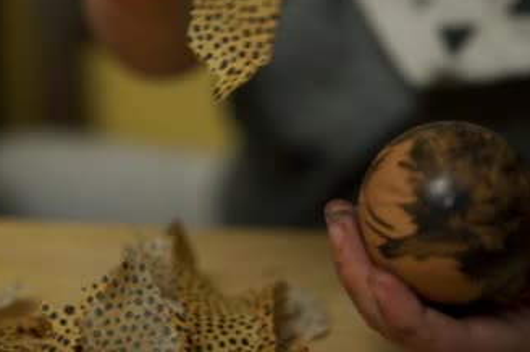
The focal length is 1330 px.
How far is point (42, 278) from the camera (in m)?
0.672
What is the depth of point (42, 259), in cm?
69.5
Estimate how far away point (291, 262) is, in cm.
69.1
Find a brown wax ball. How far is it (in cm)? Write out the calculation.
Pixel: (451, 213)
Opposite edges: (386, 146), (521, 286)
Span in the image = √((521 - 386)² + (286 - 146)²) = 194 px
True span ≈ 7.5 cm
Depth = focal length · true span / span in the image = 1330 · 7.5 / 194 = 51.4 cm
